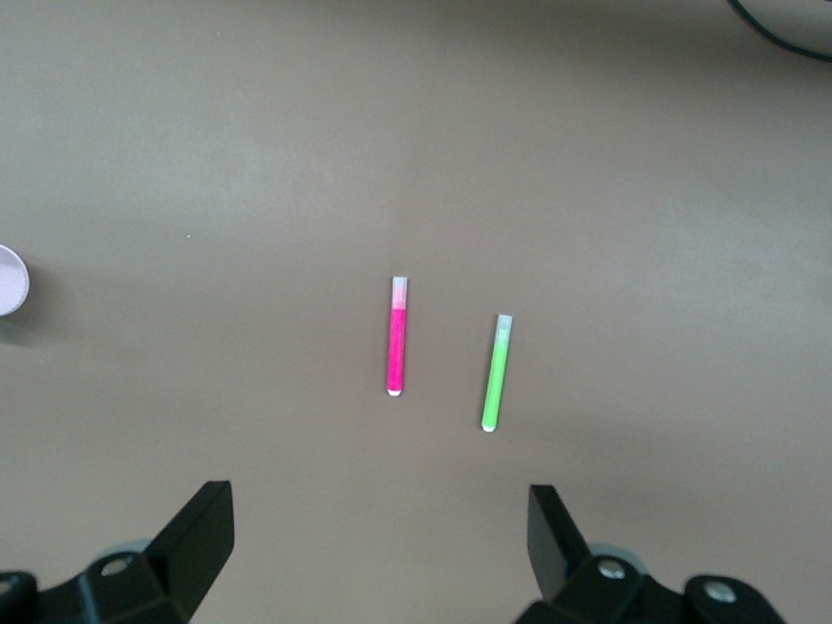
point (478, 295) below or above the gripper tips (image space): Above.
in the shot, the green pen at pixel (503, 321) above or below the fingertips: Above.
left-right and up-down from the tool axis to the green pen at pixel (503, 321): Right 10.7 centimetres, then up 0.6 centimetres.
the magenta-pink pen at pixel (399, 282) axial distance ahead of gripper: 40.1 centimetres.
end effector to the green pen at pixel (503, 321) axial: 39.4 centimetres.
